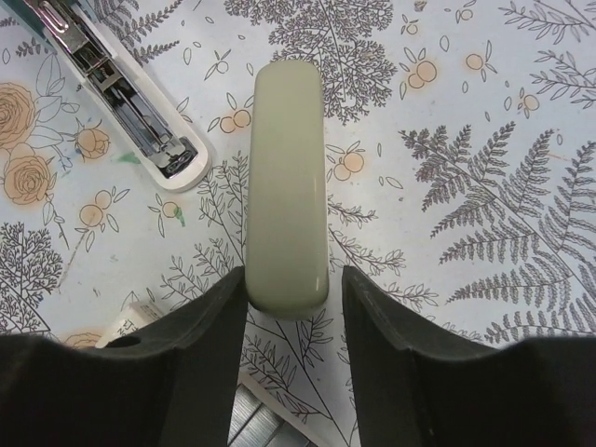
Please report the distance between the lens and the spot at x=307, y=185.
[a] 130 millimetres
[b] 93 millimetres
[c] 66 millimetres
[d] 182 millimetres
a
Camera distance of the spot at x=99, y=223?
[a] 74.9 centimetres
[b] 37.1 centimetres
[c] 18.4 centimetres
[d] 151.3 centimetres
c
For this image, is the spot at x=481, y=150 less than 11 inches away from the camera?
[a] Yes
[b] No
a
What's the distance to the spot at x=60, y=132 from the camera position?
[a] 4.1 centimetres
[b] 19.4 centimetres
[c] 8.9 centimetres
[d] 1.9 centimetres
b
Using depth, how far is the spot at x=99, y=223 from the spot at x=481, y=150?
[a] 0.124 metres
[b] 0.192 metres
b
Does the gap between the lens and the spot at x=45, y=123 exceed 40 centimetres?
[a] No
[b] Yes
a
